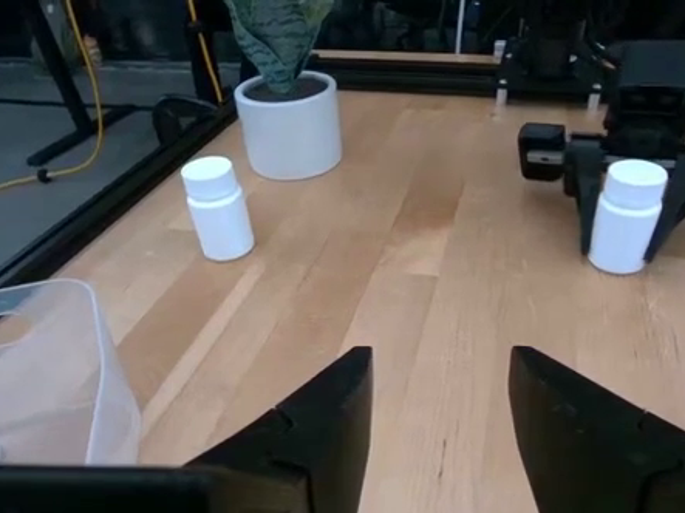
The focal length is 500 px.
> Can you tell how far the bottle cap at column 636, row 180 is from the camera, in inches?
12.1 in, roughly.
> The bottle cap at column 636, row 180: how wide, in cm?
Around 3.4 cm across.
